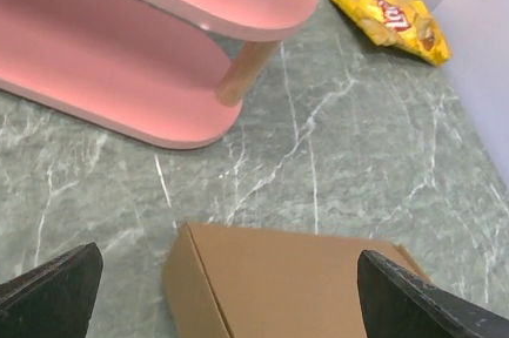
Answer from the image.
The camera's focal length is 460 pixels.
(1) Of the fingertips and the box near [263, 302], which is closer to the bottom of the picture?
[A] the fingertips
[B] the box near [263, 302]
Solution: B
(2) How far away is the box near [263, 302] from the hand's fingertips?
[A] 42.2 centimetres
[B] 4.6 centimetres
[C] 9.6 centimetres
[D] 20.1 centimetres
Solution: D
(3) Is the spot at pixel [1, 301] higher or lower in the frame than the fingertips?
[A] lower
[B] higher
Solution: A
